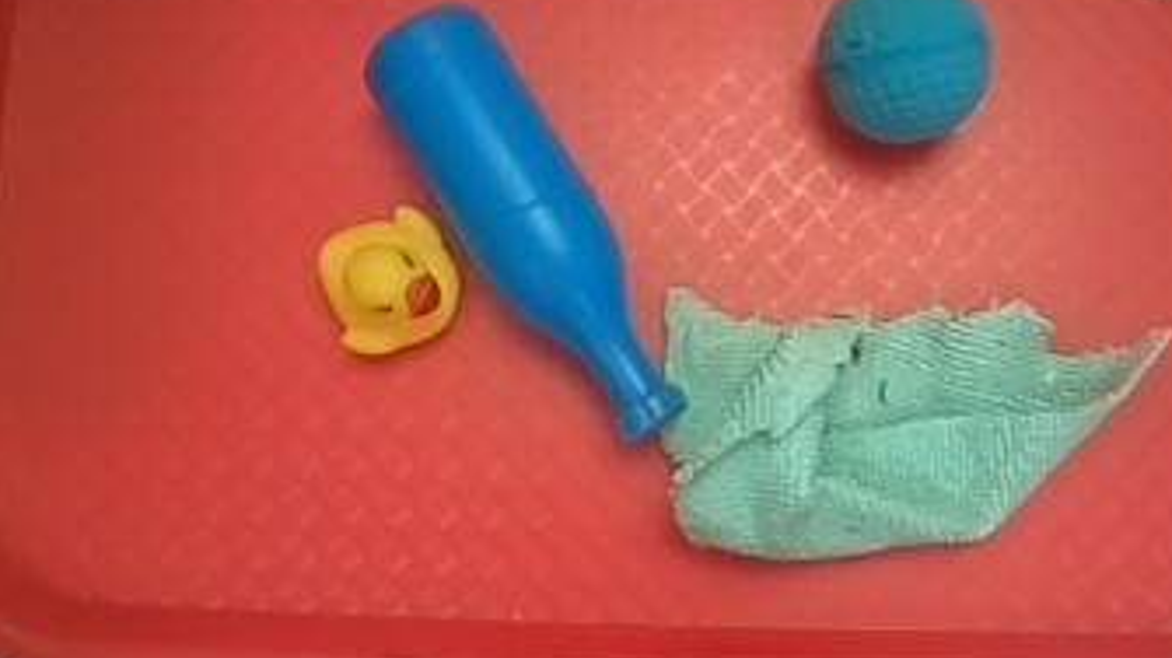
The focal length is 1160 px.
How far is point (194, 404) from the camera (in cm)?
28.8
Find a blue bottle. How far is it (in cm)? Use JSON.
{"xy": [516, 211], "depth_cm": 26.9}
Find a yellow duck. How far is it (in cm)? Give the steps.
Pixel: (390, 274)
Edge pixels: (371, 221), (413, 347)
Span in pixels = √((413 − 371)² + (347 − 221)²) = 133 px
Real span ≈ 3.3 cm
Depth = focal length × real span / span in pixels = 1160 × 3.3 / 133 = 28.8 cm
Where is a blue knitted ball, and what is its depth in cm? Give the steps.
Pixel: (904, 57)
Edge pixels: (820, 59), (991, 59)
Span in pixels = 991 − 820 = 171 px
Real span ≈ 4.0 cm
Depth = focal length × real span / span in pixels = 1160 × 4.0 / 171 = 27.1 cm
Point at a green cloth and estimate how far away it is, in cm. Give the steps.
Pixel: (883, 425)
Edge pixels: (677, 422), (1083, 443)
Span in pixels = √((1083 − 677)² + (443 − 422)²) = 407 px
Real span ≈ 10.0 cm
Depth = focal length × real span / span in pixels = 1160 × 10.0 / 407 = 28.5 cm
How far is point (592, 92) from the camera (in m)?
0.298
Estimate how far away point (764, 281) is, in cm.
29.4
